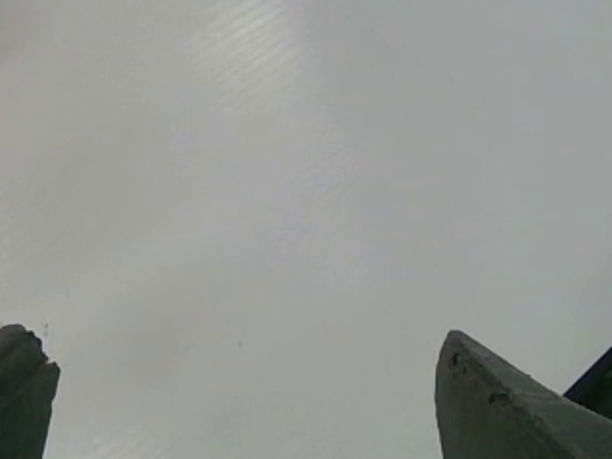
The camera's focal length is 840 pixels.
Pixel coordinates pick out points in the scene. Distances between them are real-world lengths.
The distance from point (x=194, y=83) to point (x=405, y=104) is 0.119 m.
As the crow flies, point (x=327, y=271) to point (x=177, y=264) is 0.078 m.
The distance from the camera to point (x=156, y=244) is 0.386 m.
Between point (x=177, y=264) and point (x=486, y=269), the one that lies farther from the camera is point (x=486, y=269).
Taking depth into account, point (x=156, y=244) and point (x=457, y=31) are 0.215 m apart.
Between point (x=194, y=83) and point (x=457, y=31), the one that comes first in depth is point (x=194, y=83).
